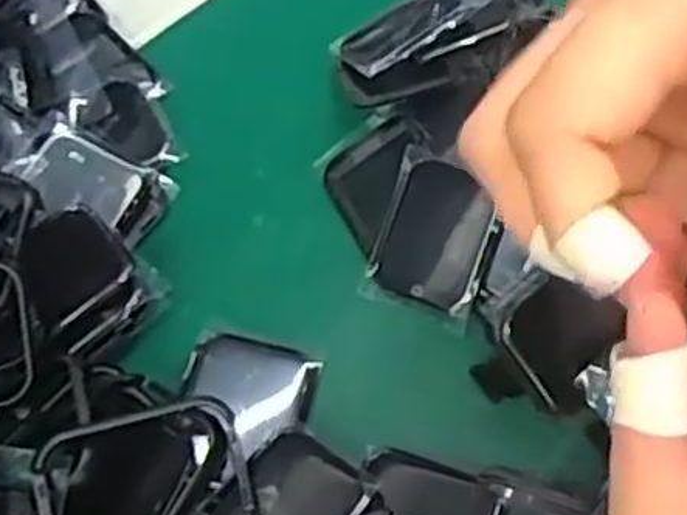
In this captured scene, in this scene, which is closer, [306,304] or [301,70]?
[306,304]

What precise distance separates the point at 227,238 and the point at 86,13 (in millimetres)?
91

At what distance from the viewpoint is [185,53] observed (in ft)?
1.014

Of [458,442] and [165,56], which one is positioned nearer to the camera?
[458,442]

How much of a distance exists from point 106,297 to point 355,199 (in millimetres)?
72

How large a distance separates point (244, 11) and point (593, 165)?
0.615 feet

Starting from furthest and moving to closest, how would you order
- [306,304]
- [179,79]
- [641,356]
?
[179,79]
[306,304]
[641,356]

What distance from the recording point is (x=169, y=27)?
0.315 meters

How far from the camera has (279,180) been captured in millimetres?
287

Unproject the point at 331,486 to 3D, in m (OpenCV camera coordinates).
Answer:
(-0.002, 0.056, 0.236)

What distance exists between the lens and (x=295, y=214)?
0.279m

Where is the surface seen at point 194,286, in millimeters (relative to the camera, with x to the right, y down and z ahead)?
(-39, 7, 268)

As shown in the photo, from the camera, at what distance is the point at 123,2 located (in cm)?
32.2

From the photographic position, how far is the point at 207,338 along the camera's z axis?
10.14 inches

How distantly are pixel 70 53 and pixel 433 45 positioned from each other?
110mm

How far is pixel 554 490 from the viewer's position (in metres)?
0.233

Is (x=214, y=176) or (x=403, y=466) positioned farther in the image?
(x=214, y=176)

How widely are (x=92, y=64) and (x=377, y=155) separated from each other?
9.2 centimetres

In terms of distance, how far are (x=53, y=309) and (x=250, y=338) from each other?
4.9 centimetres

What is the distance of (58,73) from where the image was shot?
0.967 feet

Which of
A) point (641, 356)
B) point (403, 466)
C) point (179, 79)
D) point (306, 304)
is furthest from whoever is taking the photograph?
point (179, 79)

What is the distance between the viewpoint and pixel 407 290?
26.2 cm

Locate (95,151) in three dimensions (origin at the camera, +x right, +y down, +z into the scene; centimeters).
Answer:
(-6.9, -3.1, 28.1)
